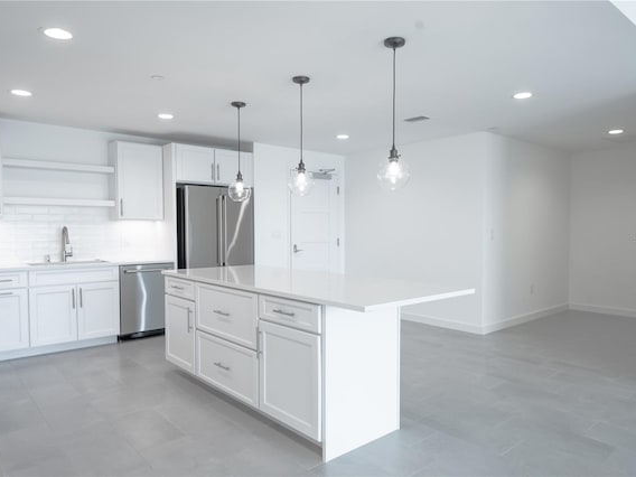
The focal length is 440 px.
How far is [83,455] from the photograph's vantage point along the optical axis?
235cm

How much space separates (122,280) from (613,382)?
15.0 feet

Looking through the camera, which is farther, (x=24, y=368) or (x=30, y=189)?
(x=30, y=189)

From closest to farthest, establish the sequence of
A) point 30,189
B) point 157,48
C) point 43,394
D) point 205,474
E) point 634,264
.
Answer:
point 205,474 → point 157,48 → point 43,394 → point 30,189 → point 634,264

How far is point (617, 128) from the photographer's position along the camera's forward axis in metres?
4.87

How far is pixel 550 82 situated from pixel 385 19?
5.56 feet

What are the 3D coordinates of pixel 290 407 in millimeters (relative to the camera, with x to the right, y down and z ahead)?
(-154, 942, 2466)

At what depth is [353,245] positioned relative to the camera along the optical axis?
6641mm

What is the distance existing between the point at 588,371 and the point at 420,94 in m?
2.72

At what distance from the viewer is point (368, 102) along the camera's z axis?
3797 millimetres

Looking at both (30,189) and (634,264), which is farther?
(634,264)

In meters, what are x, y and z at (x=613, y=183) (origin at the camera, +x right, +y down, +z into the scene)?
(4.11, -0.77, 6.18)

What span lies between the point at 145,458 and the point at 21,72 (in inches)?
105

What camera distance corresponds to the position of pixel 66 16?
221cm

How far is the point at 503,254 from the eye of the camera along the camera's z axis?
5354mm

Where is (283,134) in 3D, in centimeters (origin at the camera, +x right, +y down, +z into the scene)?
(-40, -122, 521)

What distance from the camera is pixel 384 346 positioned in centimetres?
262

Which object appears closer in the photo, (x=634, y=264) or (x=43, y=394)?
(x=43, y=394)

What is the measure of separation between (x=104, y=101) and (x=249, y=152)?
2.20 meters

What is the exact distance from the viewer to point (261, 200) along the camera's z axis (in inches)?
227

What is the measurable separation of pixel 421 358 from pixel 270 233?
2.66 metres

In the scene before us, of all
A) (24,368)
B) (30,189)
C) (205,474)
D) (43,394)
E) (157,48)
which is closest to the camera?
(205,474)

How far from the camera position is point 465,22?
90.8 inches
